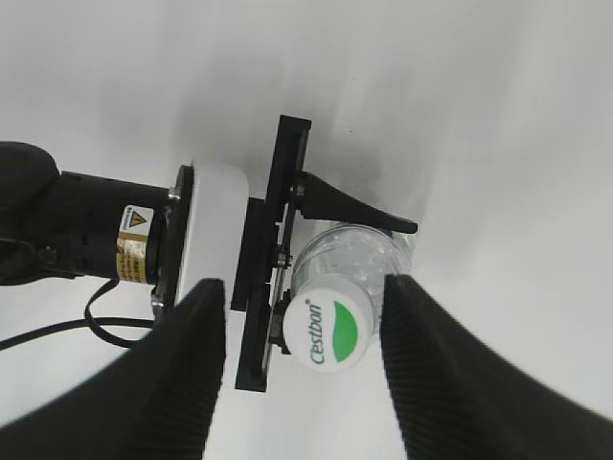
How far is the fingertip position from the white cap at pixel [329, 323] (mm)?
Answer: The straight-line distance between the gripper tips and the white cap at pixel [329, 323] is 39 mm.
